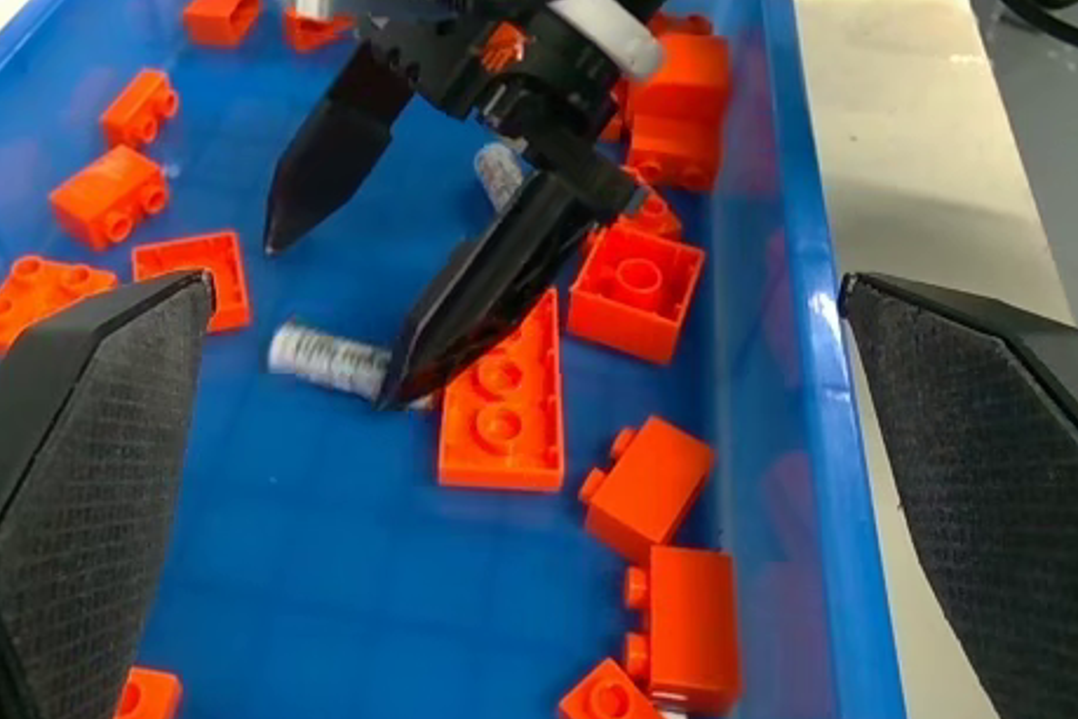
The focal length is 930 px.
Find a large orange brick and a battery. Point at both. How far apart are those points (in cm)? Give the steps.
Large orange brick: pixel (503, 410), depth ~ 22.8 cm
Battery: pixel (322, 358), depth ~ 24.5 cm
Offset across the image ~ 4.8 cm
Depth offset = 24.5 - 22.8 = 1.7 cm
Distance = sqrt(offset across the image**2 + depth offset**2) = sqrt(4.8**2 + 1.7**2) = 5.1 cm
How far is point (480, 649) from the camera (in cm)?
20.0
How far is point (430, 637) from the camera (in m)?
0.202
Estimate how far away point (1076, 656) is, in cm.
6.3
